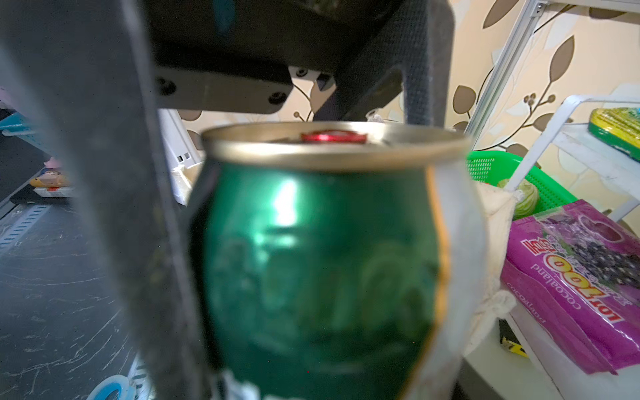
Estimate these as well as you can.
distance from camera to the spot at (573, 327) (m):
0.206
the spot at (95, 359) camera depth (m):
0.342
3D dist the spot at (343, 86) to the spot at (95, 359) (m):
0.518
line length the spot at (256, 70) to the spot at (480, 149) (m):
0.867
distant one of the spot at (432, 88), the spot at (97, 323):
spot at (97, 323)
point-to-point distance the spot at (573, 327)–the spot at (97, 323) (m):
0.642
